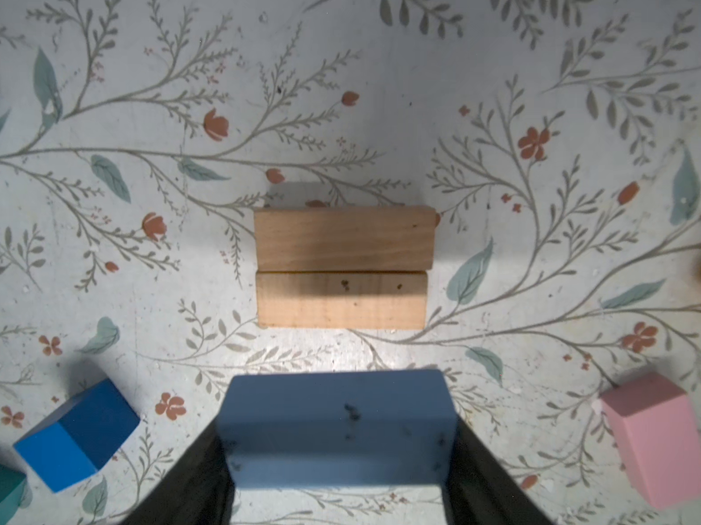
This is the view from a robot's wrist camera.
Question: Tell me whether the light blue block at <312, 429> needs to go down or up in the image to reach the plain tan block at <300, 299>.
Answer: up

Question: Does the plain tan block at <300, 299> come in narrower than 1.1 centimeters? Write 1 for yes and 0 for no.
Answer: 0

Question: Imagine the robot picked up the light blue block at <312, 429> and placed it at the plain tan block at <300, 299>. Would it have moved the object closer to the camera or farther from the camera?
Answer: farther

